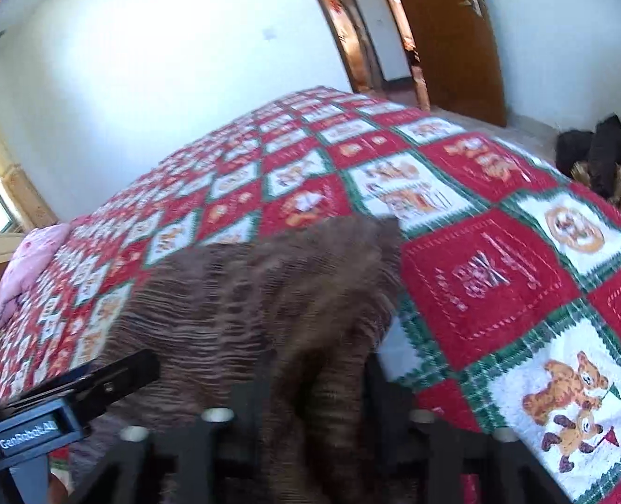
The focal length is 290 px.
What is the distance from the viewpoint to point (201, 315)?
162 millimetres

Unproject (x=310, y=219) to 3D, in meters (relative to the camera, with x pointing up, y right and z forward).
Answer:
(0.029, 0.000, 0.254)

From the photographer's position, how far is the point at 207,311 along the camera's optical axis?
0.16 meters

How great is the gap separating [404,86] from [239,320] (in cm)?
416.9

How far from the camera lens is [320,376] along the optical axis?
10.4cm

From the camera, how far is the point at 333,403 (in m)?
0.10

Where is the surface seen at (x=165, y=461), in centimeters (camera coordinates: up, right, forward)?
(-5.6, -4.2, 5.6)

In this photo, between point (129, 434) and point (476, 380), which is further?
point (476, 380)

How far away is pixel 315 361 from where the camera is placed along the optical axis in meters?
0.11

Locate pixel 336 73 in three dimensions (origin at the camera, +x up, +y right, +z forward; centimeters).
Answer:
(137.3, 18.3, 187.8)

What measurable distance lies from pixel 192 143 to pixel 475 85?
1.91 meters

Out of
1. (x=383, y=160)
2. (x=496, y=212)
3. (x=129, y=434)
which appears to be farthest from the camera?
(x=383, y=160)

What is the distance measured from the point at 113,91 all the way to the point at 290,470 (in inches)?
96.33

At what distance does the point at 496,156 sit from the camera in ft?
0.75

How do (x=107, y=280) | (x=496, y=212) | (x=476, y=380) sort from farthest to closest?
1. (x=107, y=280)
2. (x=496, y=212)
3. (x=476, y=380)

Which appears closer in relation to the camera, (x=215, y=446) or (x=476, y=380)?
(x=215, y=446)

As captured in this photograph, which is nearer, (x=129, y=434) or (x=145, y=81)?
(x=129, y=434)

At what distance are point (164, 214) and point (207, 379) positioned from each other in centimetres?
40.4

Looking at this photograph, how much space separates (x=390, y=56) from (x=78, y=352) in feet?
13.82

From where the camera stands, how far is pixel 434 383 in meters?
0.11

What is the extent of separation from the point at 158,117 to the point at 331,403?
228.6 cm

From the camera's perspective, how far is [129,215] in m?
0.63

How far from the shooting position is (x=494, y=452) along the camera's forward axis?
0.05 metres
